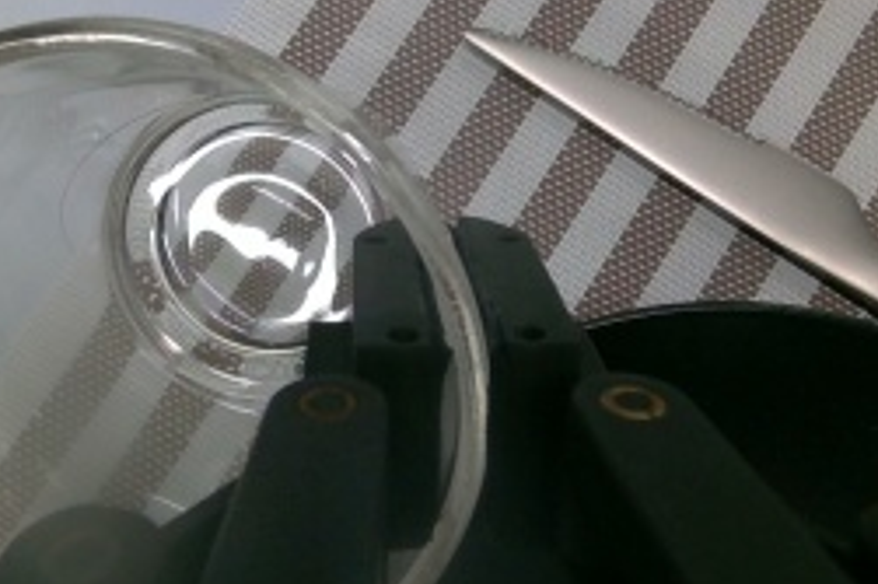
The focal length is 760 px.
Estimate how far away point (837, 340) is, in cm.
15.5
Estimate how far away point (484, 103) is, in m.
0.182
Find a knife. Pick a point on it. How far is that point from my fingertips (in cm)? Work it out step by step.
Where the fingertips would meet: at (429, 278), depth ≈ 11.2 cm
Knife: at (746, 190), depth ≈ 17.7 cm
Ahead = object depth - fingertip depth = 17.7 - 11.2 = 6.5 cm
Right of the fingertips ≈ 7.9 cm
Down from the fingertips ≈ -1.7 cm
Distance = sqrt(ahead^2 + right^2 + down^2) = sqrt(6.5^2 + 7.9^2 + (-1.7)^2) = 10.4 cm
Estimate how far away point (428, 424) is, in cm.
8.4
